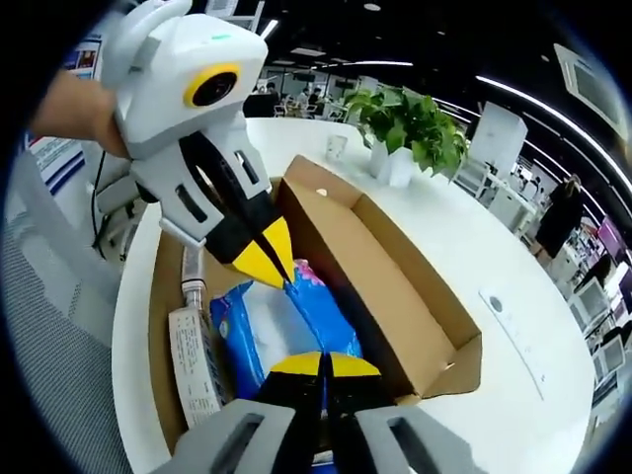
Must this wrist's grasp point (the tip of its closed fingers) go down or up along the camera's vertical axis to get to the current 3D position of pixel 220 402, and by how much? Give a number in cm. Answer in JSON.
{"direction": "down", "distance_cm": 4.5}

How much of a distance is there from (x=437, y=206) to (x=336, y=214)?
1.410 ft

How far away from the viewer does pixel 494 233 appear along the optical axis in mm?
550

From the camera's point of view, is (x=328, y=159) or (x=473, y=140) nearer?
(x=328, y=159)

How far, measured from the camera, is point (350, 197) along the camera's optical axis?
35.4cm

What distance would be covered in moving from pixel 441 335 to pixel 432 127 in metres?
0.479

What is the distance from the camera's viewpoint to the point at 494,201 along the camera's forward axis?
210.0 centimetres

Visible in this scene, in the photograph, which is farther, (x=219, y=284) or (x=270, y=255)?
(x=219, y=284)

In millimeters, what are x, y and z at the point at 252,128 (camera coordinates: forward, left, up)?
(883, 371, 644)

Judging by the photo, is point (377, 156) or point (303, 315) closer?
point (303, 315)

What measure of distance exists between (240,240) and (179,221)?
0.039 metres

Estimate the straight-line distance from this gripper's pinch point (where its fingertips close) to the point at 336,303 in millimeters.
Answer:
42

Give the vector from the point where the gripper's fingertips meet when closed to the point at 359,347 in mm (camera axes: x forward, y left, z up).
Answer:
(14, -15, -13)

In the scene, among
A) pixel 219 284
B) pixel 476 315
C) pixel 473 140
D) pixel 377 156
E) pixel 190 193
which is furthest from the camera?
pixel 473 140

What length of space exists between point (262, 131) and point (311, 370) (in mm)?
1033

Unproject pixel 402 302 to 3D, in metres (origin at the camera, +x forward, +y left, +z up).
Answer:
(0.204, -0.081, -0.050)

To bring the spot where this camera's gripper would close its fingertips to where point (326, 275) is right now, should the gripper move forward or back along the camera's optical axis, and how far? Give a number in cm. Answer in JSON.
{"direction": "forward", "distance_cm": 5.9}

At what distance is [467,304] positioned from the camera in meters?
0.287

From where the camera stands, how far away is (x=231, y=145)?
11.1 cm

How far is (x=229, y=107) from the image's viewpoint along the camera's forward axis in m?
0.084

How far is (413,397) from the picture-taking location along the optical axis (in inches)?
3.90

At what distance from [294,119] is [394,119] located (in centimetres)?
113.0

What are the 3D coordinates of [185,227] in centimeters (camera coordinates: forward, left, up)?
(9.5, 7.6, 1.5)

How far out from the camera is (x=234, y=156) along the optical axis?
0.114 metres

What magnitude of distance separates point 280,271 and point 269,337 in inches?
1.87

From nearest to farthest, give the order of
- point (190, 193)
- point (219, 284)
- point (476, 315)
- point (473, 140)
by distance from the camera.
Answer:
point (190, 193) < point (219, 284) < point (476, 315) < point (473, 140)

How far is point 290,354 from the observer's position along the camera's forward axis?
0.409 ft
